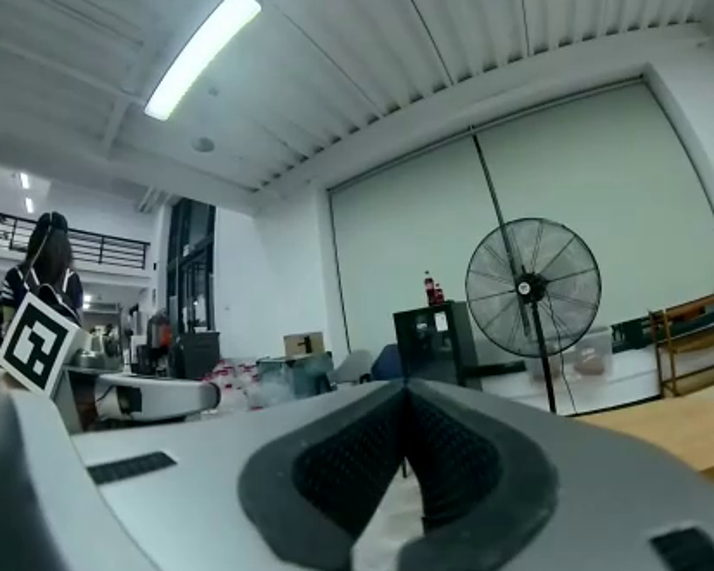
(1) Estimate how far from the lens pixel (177, 166) is. In centimeters, please.
Solution: 254 centimeters
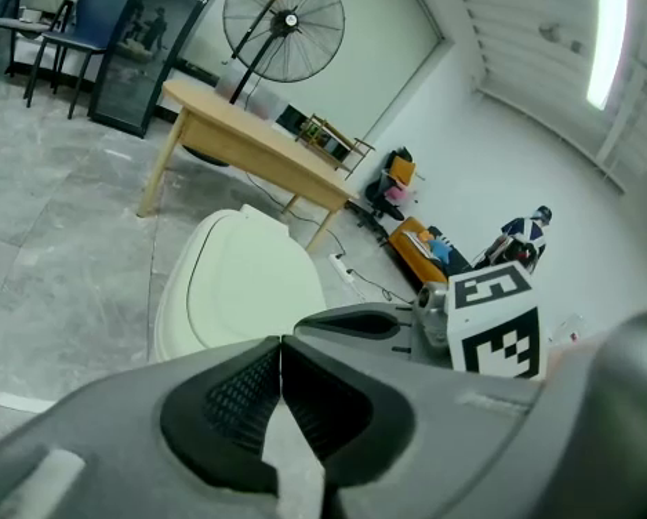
(2) Estimate how far from the lens pixel (195, 347) is. In centimeters, please.
Solution: 15 centimeters
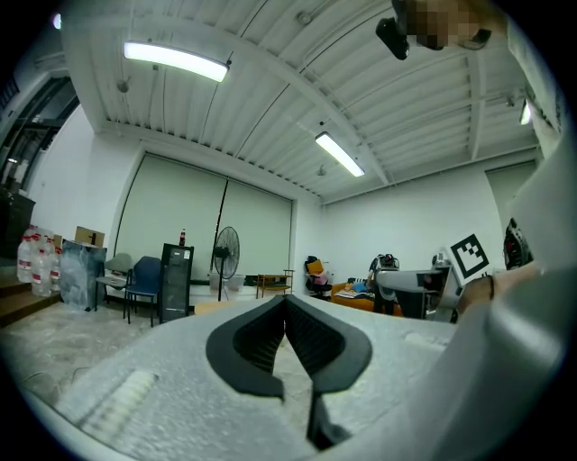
(3) Estimate how far from the lens pixel (238, 140) is. In centimeters, please.
Solution: 211 centimeters
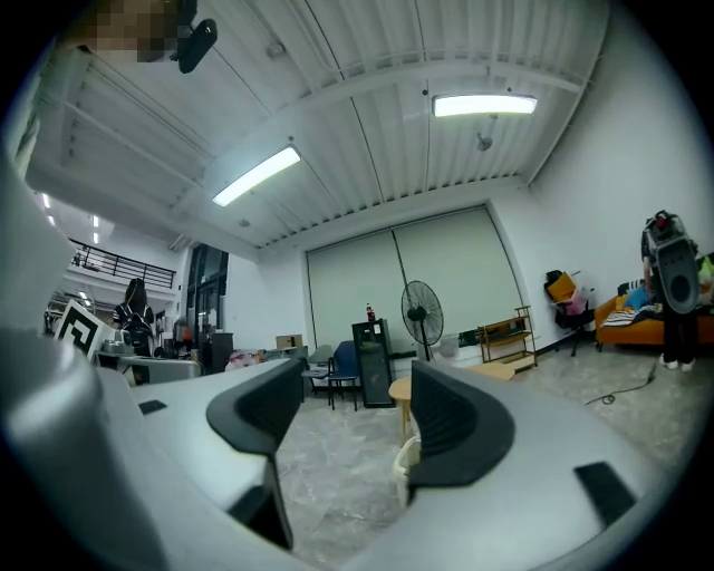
(4) Estimate how far from the lens pixel (329, 277) is. In centimeters, please.
Solution: 311 centimeters
